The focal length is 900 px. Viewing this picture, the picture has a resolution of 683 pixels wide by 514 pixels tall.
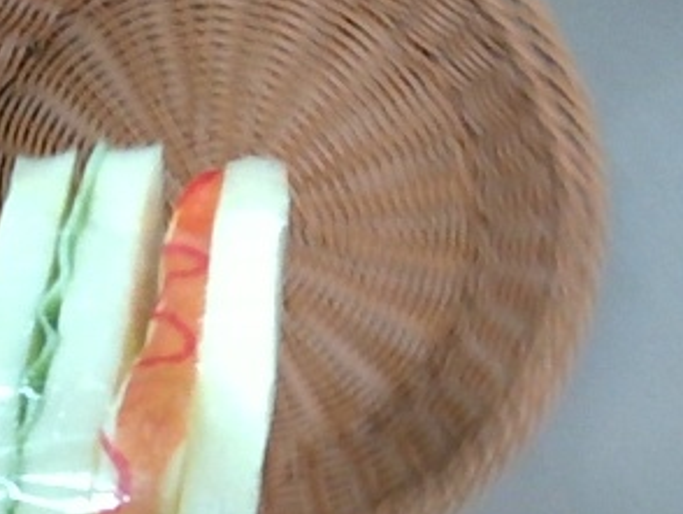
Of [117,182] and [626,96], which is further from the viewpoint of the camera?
[626,96]

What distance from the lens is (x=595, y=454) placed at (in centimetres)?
42.6

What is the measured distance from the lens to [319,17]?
37.0cm

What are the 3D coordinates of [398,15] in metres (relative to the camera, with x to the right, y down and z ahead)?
(0.020, -0.093, 0.365)

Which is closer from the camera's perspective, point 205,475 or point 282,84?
point 205,475

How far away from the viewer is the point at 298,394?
403 millimetres

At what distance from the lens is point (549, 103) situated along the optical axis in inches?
13.18

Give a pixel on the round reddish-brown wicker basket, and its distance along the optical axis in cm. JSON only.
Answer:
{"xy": [437, 208], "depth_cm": 38.6}

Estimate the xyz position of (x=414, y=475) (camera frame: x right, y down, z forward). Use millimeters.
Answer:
(30, 93, 383)

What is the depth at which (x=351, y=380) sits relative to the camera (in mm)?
401

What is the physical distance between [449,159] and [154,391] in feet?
0.899

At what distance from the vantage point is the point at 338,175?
382 mm

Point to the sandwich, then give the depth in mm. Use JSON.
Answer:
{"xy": [124, 461], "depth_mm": 117}

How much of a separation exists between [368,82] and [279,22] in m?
0.043

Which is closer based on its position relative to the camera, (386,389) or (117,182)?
(117,182)

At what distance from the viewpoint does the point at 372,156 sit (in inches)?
15.00

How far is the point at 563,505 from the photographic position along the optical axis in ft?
1.416

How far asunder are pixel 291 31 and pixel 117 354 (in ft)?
0.870

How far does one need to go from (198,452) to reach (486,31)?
0.255m
